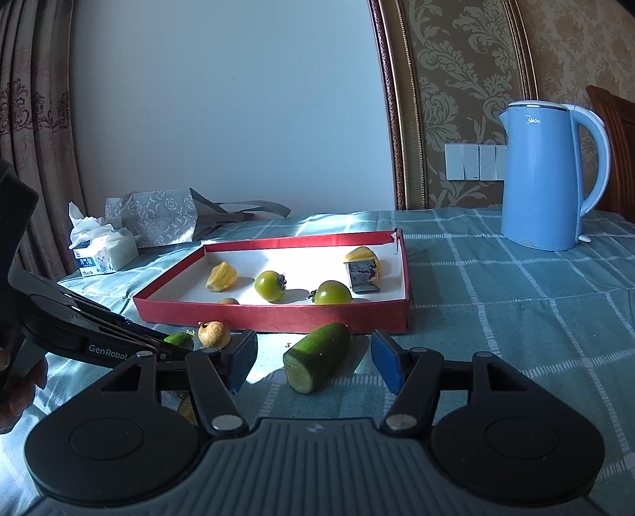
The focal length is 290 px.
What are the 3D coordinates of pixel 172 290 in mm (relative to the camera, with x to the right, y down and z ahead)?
(-197, 37, 379)

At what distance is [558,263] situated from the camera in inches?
12.35

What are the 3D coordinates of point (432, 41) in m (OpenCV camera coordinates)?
(0.279, -0.526, 0.514)

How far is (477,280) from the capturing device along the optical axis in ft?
1.038

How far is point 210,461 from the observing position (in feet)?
0.143

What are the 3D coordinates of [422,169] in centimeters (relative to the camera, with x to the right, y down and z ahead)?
(25.2, -22.2, 64.2)

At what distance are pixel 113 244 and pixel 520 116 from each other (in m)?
0.771

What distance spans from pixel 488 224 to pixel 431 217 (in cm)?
12.2

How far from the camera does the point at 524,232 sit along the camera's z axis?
379mm

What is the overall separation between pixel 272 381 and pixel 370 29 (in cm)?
81.0

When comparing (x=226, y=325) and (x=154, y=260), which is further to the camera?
(x=154, y=260)

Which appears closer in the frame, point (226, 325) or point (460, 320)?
point (460, 320)

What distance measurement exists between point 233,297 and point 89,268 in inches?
16.78

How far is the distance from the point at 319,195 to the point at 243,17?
0.607m

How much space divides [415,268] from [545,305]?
0.572 feet

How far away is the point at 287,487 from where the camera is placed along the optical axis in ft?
0.129

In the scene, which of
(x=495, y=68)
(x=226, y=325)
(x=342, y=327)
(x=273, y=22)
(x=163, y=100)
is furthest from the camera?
(x=163, y=100)

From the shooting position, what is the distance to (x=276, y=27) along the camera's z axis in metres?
0.630

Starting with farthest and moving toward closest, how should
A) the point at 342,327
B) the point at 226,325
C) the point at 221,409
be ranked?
the point at 226,325 > the point at 342,327 > the point at 221,409

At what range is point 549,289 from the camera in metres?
0.266

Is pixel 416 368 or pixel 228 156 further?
pixel 228 156

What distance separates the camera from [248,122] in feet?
2.505

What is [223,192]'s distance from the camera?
864mm
